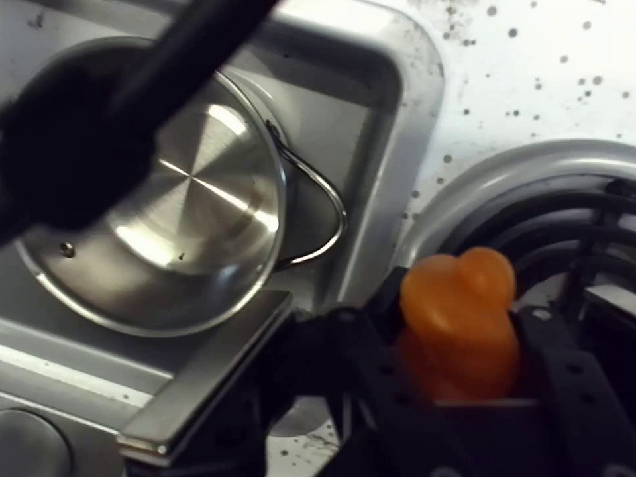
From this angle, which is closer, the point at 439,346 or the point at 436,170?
the point at 439,346

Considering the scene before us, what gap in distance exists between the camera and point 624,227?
175mm

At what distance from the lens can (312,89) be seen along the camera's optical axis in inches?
9.61

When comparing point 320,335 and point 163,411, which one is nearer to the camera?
point 163,411

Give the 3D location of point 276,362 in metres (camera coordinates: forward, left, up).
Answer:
(0.106, 0.009, -0.027)

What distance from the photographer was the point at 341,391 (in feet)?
0.39

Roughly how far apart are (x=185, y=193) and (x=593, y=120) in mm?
195

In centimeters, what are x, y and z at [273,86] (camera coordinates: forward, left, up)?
(24.8, 2.3, 7.7)

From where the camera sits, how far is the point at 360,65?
212 mm

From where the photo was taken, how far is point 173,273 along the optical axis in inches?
10.32

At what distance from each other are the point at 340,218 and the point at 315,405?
0.339ft

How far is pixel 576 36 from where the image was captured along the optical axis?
0.551 feet

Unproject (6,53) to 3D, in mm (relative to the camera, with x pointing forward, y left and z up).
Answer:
(271, 169, 100)

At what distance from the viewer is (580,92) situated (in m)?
0.17

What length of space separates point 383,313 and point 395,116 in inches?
3.39

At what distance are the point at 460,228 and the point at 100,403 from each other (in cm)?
18.3

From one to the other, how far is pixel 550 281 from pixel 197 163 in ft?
0.59

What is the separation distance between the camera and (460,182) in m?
0.18

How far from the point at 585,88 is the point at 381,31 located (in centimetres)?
7.7

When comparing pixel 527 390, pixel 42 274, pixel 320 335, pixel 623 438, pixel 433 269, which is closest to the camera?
pixel 623 438

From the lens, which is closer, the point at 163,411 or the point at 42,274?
the point at 163,411

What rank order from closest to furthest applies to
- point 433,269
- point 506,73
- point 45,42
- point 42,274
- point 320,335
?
point 320,335 < point 433,269 < point 506,73 < point 42,274 < point 45,42

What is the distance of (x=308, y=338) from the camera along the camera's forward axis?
0.11 metres
